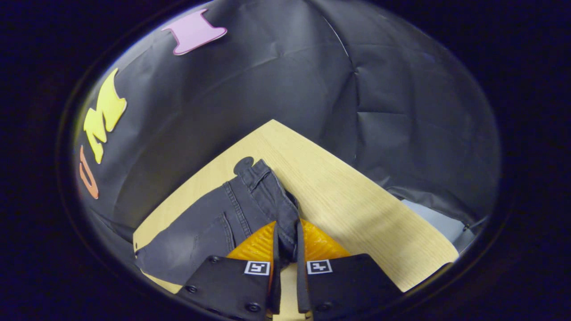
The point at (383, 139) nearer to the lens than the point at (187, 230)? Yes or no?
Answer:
No
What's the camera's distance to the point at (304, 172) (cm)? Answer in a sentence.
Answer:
From where the picture was taken, the point at (304, 172) is about 21.6 centimeters away.
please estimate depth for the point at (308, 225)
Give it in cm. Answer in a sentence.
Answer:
Measured from the camera, the point at (308, 225) is 12.2 centimeters away.
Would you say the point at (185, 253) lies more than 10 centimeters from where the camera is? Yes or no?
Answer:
Yes
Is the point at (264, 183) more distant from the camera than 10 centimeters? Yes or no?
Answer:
Yes
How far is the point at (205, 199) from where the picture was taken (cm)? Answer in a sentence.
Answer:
In camera coordinates, the point at (205, 199) has a depth of 23.3 centimeters.
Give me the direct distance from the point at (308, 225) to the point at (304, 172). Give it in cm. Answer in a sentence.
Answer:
Between the point at (308, 225) and the point at (304, 172), the distance is 10.8 centimeters.
